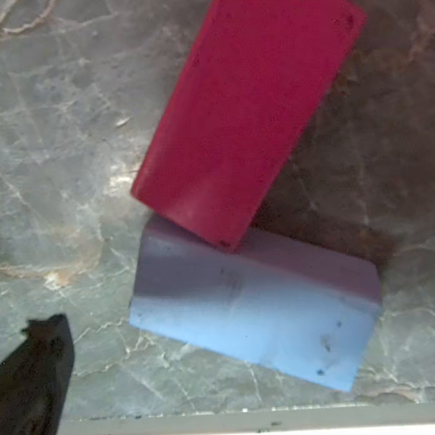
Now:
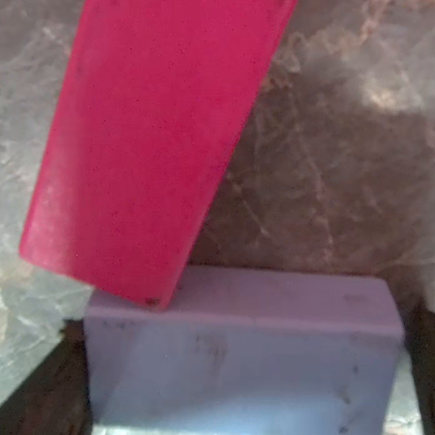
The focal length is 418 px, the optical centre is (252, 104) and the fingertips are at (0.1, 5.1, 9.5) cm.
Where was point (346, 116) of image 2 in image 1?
[389, 120]
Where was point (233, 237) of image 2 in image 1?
[287, 207]
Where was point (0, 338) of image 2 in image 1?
[94, 263]
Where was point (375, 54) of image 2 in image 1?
[418, 73]
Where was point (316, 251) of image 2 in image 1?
[353, 228]
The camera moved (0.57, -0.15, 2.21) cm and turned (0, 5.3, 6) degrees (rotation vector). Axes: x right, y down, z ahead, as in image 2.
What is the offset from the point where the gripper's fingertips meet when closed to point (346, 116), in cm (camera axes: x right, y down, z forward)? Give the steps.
Same point in image 1: (389, 120)
Lens distortion: small
Corrected for the turn = (389, 120) rotated by (0, -5.3, -6) degrees = (348, 108)
Shift in y = 108 - 116 = -8 px, too small to triangulate
Estimated depth ~ 8.0 cm
Right of the camera = (x - centre x) * depth / focal length = (346 - 252) * 8.0 / 418 = 1.8 cm
Down from the camera = (y - centre y) * depth / focal length = (116 - 104) * 8.0 / 418 = 0.2 cm
Offset = (right, down, depth) - fingertips = (1.8, 0.2, 8.0) - (0.1, 5.1, 9.5) = (1.7, -4.9, -1.5) cm
If I closed now, would that point be between the fingertips? no
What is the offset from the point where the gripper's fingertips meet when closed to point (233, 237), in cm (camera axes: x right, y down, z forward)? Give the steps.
Same point in image 1: (287, 207)
Lens distortion: small
Corrected for the turn = (287, 207) rotated by (0, -5.3, -6) degrees = (259, 204)
Shift in y = 204 - 237 = -33 px
Pixels from centre = 204 - 104 = 100 px
Depth = (focal length * move down - pixels from centre * move ahead) / shift = (418 * (-0.15) - 100 * 2.21) / (-33) = (-62.7 - 221) / (-33) = -283.7 / (-33) = 8.6 cm
Right of the camera = (x - centre x) * depth / focal length = (233 - 252) * 8.6 / 418 = -0.4 cm
Down from the camera = (y - centre y) * depth / focal length = (237 - 104) * 8.6 / 418 = 2.7 cm
Offset = (right, down, depth) - fingertips = (-0.4, 2.7, 8.6) - (0.1, 5.1, 9.5) = (-0.5, -2.4, -0.9) cm
If I closed now, would that point be between the fingertips? no
